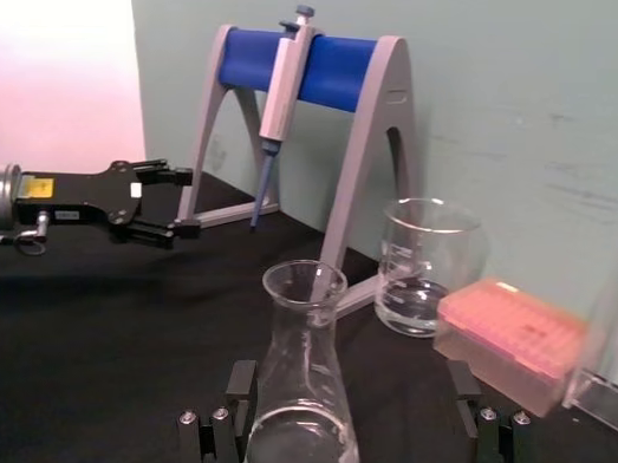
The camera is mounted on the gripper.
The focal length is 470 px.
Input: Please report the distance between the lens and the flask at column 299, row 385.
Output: around 0.252 metres
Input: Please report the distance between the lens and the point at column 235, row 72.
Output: around 0.578 metres
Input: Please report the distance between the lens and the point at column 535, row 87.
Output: around 0.402 metres
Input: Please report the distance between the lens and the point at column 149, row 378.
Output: around 0.382 metres
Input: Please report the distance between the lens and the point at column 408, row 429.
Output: around 0.350 metres
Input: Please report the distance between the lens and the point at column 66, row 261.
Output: around 0.555 metres
